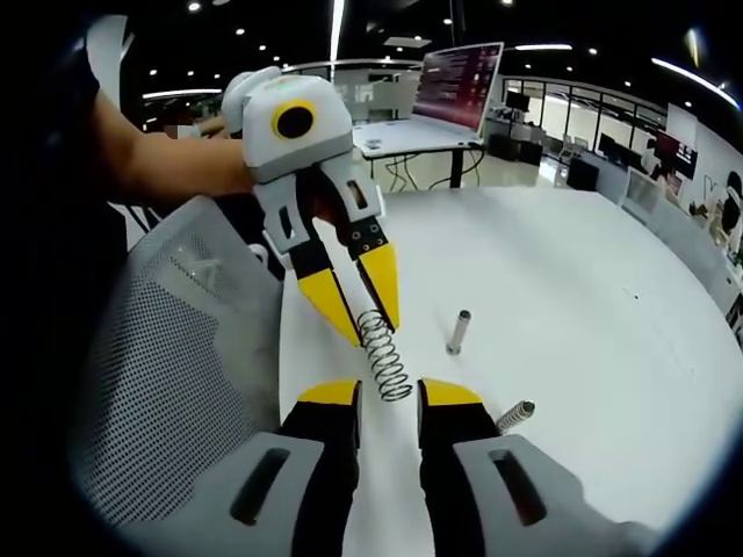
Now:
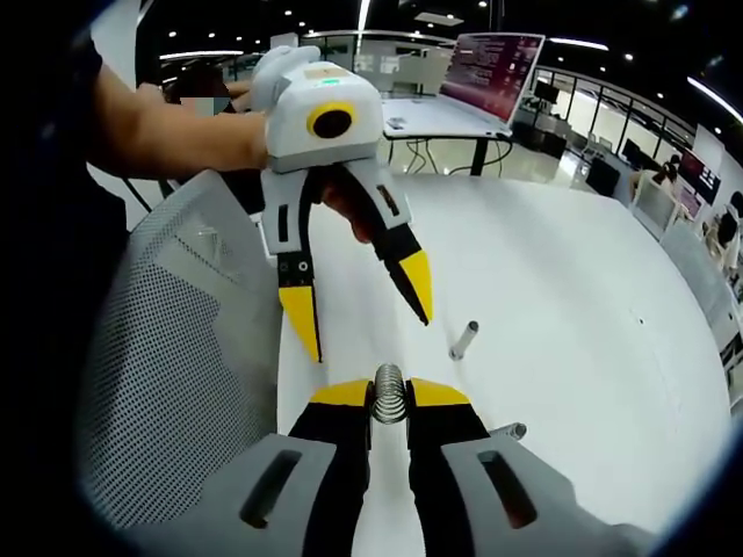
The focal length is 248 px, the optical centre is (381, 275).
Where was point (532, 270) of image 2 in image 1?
[519, 265]
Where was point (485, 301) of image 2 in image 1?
[477, 298]
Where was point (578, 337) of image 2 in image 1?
[575, 319]
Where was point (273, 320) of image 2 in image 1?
[271, 339]
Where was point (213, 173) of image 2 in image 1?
[205, 198]
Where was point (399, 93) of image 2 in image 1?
[376, 120]
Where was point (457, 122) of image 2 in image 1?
[430, 137]
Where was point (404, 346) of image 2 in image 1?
[402, 348]
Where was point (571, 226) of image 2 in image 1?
[554, 221]
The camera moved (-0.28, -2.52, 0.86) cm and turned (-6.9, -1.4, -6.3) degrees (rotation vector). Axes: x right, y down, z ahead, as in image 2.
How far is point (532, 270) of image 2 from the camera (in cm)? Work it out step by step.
Same point in image 1: (519, 265)
Lens distortion: too large to triangulate
Depth by eye ≈ 33.2 cm
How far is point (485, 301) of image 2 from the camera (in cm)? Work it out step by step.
Same point in image 1: (477, 298)
Lens distortion: too large to triangulate
Depth by eye ≈ 29.2 cm
